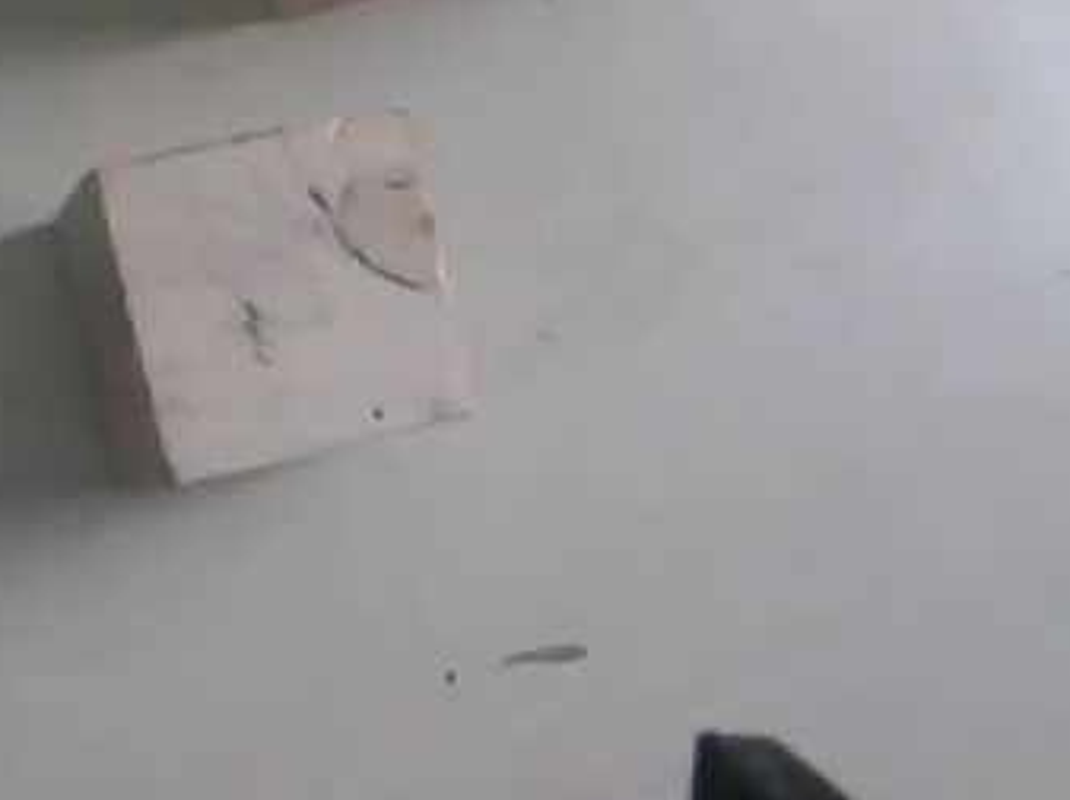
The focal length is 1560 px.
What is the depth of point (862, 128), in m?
0.258
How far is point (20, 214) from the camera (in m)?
0.214
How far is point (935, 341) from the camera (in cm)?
26.0
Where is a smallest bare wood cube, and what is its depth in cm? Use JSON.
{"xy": [258, 277], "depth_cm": 18.4}
